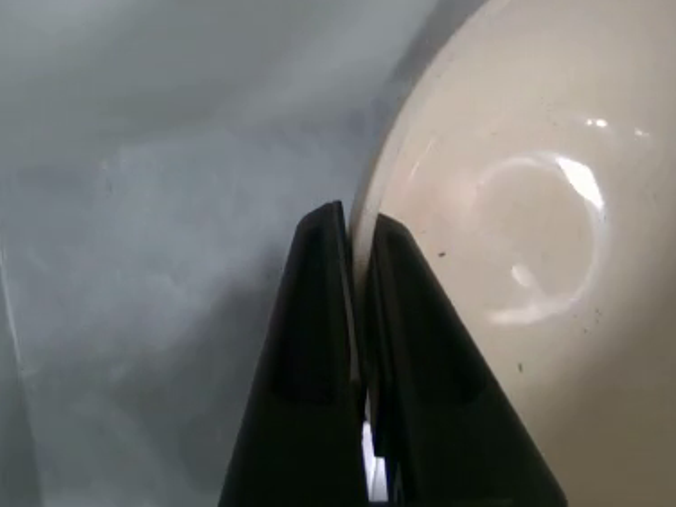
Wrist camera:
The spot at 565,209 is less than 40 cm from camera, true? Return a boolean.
true
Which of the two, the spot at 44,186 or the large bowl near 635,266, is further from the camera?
spot at 44,186
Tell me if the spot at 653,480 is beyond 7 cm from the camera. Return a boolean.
true
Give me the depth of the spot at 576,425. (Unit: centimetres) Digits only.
17.6
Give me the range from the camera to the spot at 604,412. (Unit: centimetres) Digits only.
17.7
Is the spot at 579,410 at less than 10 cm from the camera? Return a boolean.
false
